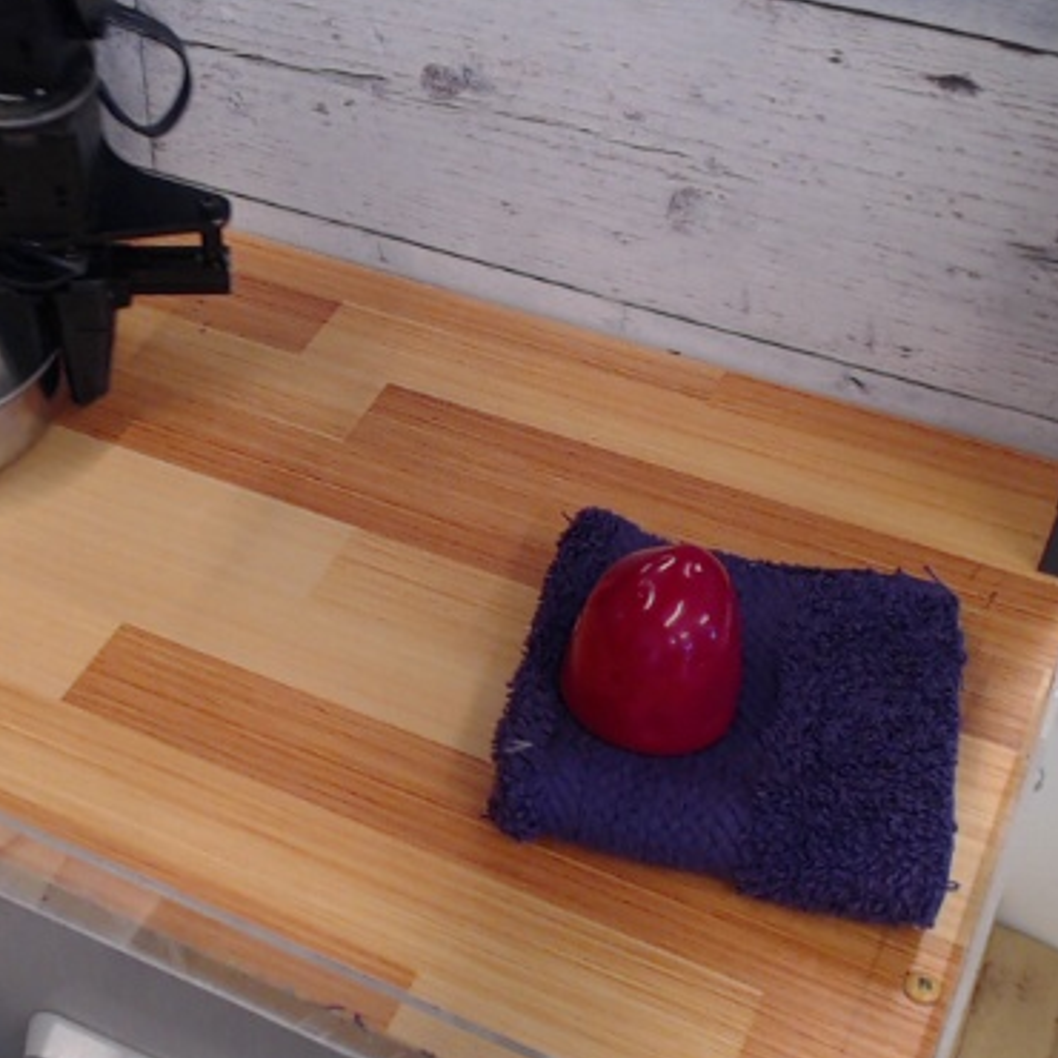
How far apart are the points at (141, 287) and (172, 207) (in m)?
0.028
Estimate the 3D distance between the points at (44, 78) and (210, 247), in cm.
7.5
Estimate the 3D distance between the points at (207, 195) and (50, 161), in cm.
4.8
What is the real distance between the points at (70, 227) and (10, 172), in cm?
2.3
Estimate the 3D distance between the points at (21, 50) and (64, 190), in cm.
4.5
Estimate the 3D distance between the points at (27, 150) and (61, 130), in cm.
1.2
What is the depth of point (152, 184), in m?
0.485
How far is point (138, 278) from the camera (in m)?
0.494
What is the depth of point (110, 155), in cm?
49.3
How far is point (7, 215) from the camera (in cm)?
46.7
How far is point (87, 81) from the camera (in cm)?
44.1
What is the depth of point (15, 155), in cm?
45.1
